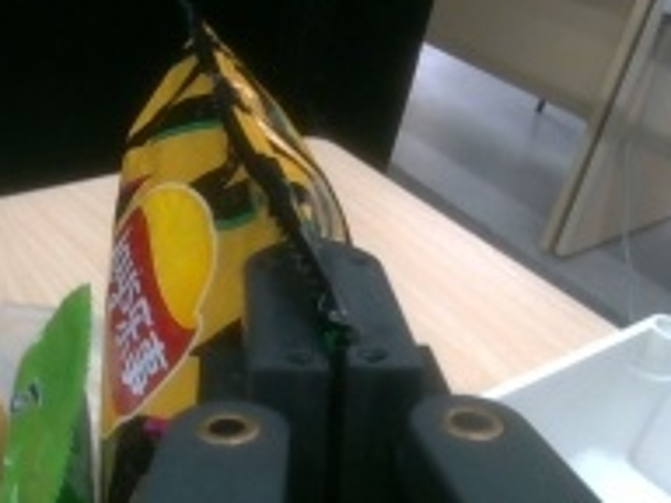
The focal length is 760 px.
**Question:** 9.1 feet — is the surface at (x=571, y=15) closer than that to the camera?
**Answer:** Yep.

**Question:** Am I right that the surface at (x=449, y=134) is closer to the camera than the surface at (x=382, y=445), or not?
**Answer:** Nope.

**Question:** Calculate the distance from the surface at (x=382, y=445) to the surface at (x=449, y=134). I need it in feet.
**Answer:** About 8.0 feet.

